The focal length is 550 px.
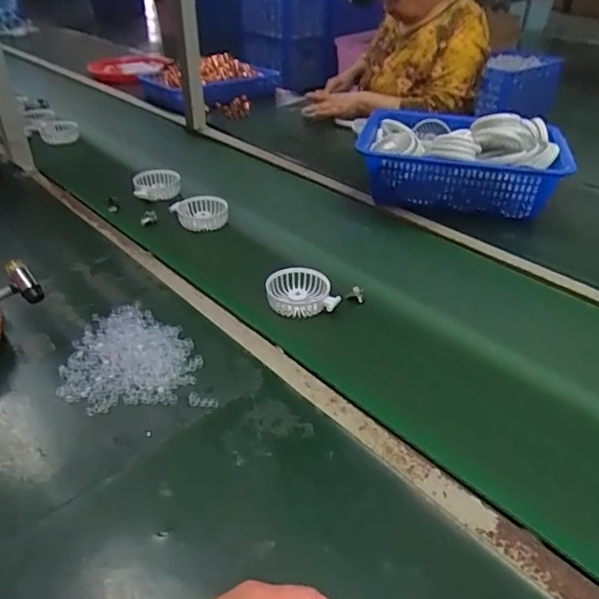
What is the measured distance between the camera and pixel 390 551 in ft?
1.59

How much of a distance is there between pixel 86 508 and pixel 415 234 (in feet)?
2.23

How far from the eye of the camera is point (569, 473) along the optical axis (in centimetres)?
55.9

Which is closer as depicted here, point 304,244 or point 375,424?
point 375,424

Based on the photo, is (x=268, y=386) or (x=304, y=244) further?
(x=304, y=244)

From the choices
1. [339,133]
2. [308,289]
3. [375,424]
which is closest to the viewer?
[375,424]

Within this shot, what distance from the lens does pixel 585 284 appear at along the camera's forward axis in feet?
2.68

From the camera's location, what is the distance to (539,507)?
551 mm

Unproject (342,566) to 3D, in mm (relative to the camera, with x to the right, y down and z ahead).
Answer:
(37, 231, 474)

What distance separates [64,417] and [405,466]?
0.37m

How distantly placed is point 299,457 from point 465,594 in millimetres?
193

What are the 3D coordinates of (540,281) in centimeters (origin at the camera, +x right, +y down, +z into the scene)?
(36.9, -2.7, 83.9)

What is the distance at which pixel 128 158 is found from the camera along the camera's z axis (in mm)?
1191

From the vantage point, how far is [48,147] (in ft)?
4.13

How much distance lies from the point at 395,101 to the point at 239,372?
0.90 metres

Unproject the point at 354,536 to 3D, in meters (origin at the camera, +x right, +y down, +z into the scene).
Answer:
(0.049, 0.214, 0.494)

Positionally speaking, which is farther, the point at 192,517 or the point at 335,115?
the point at 335,115

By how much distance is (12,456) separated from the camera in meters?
0.57

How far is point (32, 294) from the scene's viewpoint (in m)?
0.68

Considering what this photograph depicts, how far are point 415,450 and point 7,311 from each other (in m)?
0.55

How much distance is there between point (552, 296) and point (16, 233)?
2.770ft

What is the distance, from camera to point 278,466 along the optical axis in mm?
550

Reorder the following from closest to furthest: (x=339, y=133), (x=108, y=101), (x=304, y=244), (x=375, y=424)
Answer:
(x=375, y=424)
(x=304, y=244)
(x=339, y=133)
(x=108, y=101)
